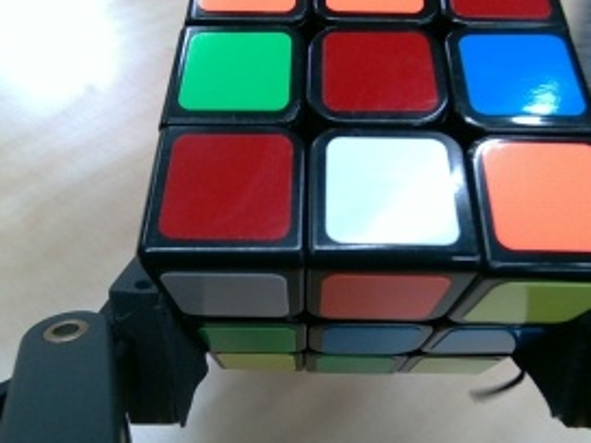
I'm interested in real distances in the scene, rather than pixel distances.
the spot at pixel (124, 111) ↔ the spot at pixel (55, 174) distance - 4.0 cm
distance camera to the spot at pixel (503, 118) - 6.4 cm
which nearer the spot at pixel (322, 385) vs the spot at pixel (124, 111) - The spot at pixel (322, 385)
